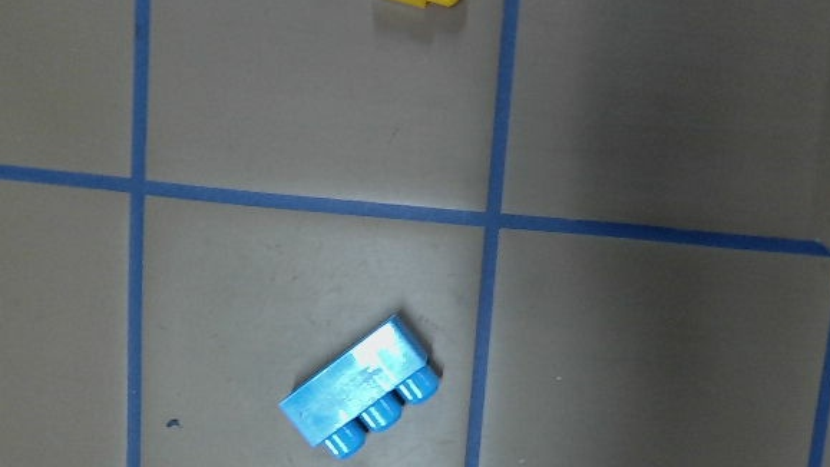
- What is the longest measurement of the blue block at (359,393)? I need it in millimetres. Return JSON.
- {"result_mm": 97}
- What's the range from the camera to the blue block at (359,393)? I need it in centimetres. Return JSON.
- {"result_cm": 43.3}
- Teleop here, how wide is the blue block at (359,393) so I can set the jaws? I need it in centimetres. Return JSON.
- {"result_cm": 5.8}
